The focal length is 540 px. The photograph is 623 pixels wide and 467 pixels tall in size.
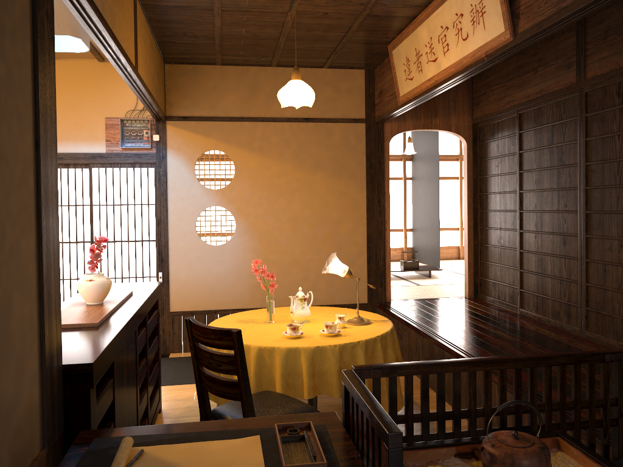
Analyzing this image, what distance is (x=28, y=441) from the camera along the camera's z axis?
1626 millimetres

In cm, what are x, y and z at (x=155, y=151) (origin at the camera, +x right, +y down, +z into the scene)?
(-162, -70, 561)

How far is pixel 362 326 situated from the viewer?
12.2ft

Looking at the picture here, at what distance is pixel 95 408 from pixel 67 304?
1.31 meters

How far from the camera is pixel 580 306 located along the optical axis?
4.37 m

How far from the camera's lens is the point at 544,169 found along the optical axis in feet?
15.9

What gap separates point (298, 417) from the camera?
1912 millimetres

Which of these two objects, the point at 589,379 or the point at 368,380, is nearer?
the point at 589,379

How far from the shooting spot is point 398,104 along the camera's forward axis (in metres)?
5.10

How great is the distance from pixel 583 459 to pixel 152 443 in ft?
4.44

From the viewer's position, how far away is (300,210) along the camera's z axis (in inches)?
231

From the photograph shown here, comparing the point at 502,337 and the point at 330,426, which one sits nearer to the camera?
the point at 330,426

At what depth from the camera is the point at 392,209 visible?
582 inches

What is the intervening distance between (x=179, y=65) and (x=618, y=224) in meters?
4.32

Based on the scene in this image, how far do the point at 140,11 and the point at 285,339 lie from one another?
8.65 feet

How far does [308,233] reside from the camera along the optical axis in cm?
589

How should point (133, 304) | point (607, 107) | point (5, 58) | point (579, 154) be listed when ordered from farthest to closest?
point (579, 154)
point (607, 107)
point (133, 304)
point (5, 58)

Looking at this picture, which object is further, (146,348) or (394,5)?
(394,5)

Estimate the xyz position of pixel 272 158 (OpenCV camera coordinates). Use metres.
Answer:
(-0.42, -0.64, 5.82)

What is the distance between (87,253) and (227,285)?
2.71m

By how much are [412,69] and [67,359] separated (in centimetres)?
365

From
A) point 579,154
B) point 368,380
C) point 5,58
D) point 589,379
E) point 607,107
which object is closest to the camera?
point 5,58

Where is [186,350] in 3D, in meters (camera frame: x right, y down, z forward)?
(-1.32, 1.40, 5.70)
